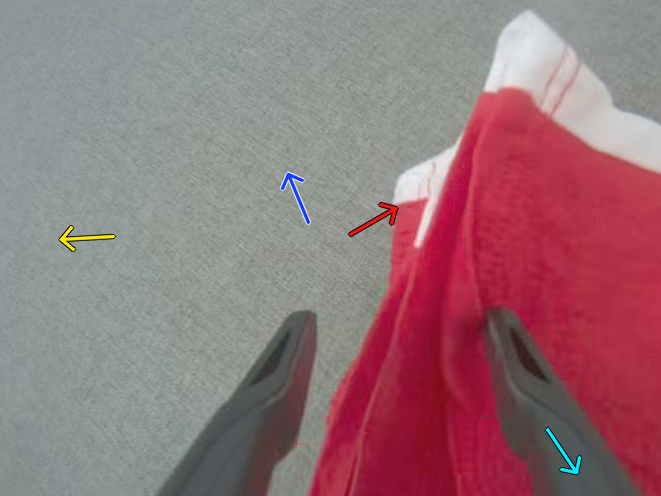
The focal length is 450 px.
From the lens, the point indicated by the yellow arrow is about 10.2 inches away.
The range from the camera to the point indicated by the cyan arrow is 2.3 inches.
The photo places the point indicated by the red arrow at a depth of 7.1 inches.
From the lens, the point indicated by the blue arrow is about 8.2 inches away.
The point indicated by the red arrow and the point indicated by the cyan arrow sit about 5.1 inches from each other.
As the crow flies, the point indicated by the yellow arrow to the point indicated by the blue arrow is 5.3 inches.
